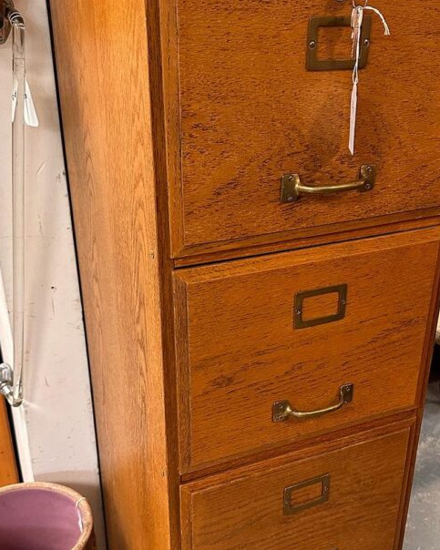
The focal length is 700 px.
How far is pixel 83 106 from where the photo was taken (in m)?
1.06

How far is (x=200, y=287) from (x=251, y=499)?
38cm

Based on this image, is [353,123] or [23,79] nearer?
[353,123]

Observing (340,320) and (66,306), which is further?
(66,306)

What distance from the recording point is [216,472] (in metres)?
1.01

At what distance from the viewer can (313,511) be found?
3.71ft

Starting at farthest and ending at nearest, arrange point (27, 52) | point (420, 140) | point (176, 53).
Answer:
point (27, 52) > point (420, 140) > point (176, 53)

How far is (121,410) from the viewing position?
1.17 m

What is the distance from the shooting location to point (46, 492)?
1409 mm

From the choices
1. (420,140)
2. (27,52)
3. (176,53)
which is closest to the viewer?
(176,53)

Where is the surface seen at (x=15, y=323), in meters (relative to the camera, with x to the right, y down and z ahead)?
(-0.37, 0.09, 1.29)

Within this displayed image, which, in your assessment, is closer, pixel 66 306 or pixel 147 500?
pixel 147 500

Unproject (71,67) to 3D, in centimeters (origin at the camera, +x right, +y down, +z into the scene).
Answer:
(-22, -31, 108)

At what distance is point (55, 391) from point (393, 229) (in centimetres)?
74

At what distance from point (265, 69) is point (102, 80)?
235mm

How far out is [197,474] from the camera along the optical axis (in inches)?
39.1

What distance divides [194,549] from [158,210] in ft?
1.75

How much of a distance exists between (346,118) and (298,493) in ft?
1.93

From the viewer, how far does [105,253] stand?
110 cm

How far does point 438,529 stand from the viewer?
77.1 inches

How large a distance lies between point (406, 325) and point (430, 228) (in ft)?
0.50

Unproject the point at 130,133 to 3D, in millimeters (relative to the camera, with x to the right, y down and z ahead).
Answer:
(-107, -170, 867)

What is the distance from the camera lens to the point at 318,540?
1.16 metres
